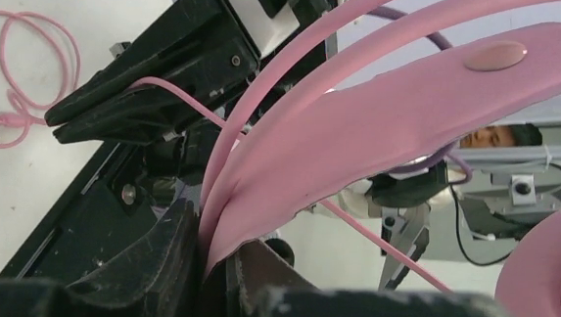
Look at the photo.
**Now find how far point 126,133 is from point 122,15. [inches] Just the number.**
15.4

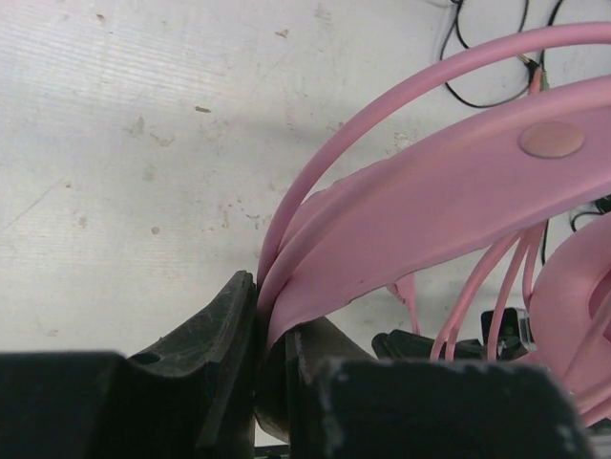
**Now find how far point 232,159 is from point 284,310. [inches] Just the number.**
11.0

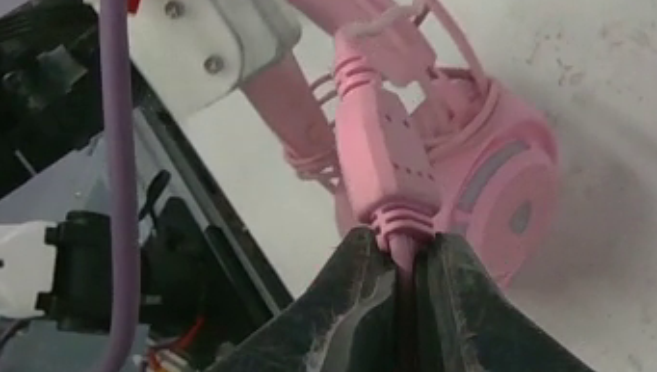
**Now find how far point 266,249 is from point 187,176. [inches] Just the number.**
5.6

